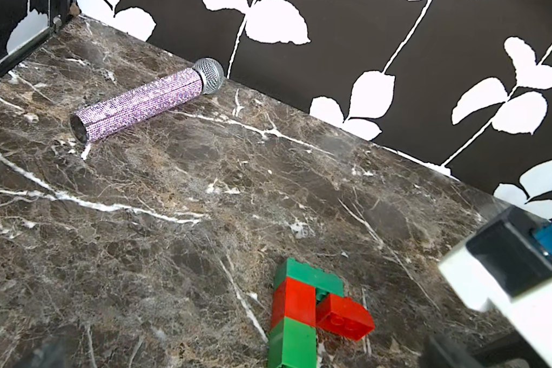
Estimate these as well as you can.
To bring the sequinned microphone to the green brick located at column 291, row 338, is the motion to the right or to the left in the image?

right

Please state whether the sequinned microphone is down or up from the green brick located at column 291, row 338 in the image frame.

up

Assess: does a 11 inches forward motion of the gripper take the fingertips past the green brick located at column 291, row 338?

Yes.

